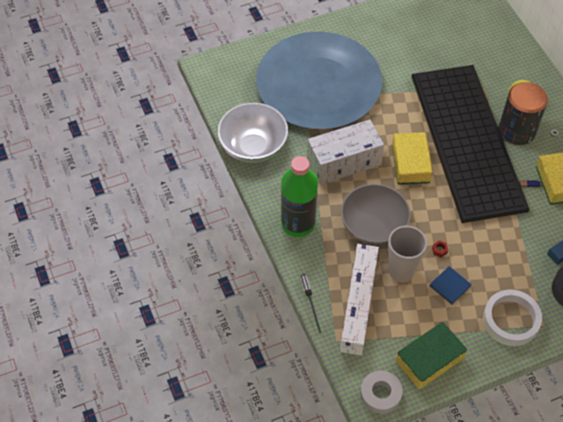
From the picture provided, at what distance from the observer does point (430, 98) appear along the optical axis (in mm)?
2028

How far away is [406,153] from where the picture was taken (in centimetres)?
193.0

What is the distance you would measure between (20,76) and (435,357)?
69.83 inches

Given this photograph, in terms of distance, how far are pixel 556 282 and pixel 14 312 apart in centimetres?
141.1

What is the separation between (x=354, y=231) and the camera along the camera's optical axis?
1867mm

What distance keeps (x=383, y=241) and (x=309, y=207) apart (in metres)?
0.148

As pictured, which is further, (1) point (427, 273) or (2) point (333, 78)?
(2) point (333, 78)

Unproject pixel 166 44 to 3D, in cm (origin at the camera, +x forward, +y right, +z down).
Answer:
(307.3, -34.5, -50.1)

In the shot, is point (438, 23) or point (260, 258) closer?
point (438, 23)

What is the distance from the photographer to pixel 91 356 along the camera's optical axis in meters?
2.521

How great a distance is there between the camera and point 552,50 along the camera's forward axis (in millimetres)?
2087

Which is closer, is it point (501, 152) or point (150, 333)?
point (501, 152)

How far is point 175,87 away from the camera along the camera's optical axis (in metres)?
2.983

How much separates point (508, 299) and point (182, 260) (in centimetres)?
109.3

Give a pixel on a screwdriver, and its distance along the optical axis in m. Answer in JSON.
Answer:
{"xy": [309, 294], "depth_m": 1.798}

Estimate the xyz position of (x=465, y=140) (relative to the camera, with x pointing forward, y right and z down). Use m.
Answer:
(1.972, 0.356, -0.137)

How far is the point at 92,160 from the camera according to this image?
9.321ft

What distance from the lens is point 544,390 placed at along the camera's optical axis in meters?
2.477
